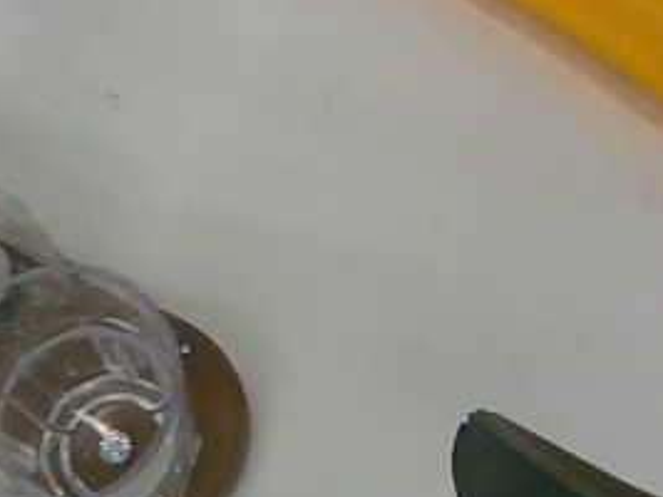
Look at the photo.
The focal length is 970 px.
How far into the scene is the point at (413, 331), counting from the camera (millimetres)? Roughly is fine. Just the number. 420
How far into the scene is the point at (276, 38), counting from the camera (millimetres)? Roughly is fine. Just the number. 486
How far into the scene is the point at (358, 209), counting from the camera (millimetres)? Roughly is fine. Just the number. 445
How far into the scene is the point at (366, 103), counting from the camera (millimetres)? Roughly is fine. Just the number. 468
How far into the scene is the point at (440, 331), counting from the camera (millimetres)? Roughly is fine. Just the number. 420
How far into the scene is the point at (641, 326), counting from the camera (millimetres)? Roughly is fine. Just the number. 417
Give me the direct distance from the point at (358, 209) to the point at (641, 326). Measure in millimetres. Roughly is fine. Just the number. 128
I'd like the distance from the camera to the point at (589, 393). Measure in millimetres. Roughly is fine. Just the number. 406
